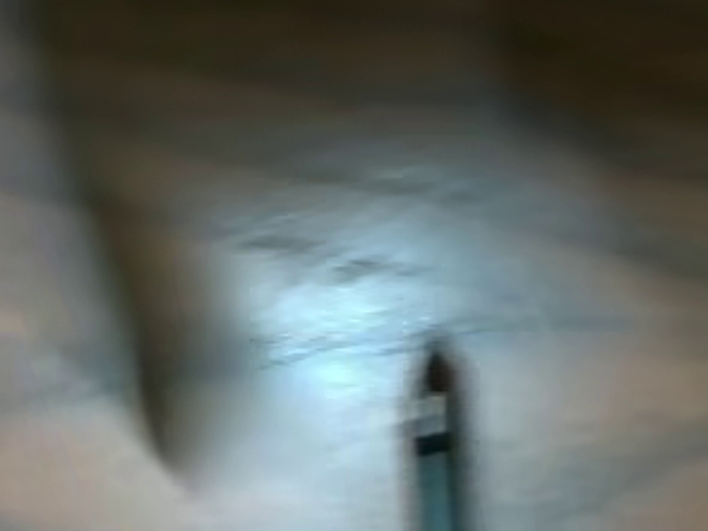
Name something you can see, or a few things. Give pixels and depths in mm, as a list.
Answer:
- paintbrush [435,436]: 107 mm

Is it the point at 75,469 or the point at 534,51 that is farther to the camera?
the point at 75,469

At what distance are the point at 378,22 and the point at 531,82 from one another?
1.8 centimetres

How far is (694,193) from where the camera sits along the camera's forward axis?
87mm

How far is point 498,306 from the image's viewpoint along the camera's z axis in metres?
0.097

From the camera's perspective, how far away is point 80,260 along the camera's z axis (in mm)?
100

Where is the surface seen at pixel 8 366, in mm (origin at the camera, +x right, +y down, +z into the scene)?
(-44, 13, 108)

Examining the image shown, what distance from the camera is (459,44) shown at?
0.272 feet

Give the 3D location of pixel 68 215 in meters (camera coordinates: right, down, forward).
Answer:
(-0.033, -0.006, 0.097)

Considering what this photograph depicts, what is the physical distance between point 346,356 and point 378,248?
16 millimetres

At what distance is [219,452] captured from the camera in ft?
0.368

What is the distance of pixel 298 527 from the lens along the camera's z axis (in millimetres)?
118

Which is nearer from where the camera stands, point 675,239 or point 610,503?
point 675,239

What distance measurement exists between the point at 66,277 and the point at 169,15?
35 millimetres

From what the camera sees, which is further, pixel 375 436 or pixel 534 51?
pixel 375 436

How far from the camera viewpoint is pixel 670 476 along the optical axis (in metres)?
0.107

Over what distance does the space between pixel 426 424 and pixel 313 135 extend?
43 millimetres

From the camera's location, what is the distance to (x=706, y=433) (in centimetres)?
10.3
